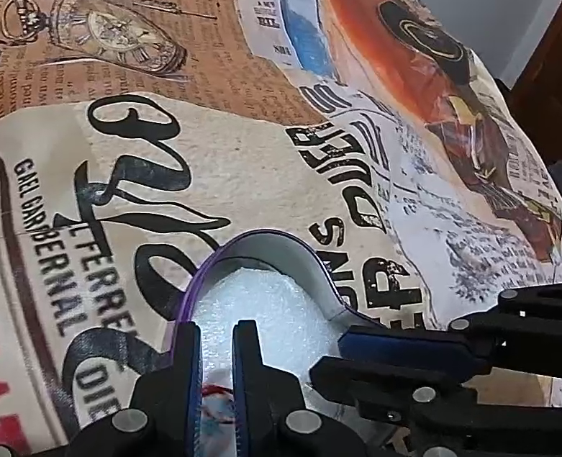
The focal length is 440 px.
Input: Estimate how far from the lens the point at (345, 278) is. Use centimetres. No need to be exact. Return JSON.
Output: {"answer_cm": 22}
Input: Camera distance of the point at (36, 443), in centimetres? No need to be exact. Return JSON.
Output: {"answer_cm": 13}
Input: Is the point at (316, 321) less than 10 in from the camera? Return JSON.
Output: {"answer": true}
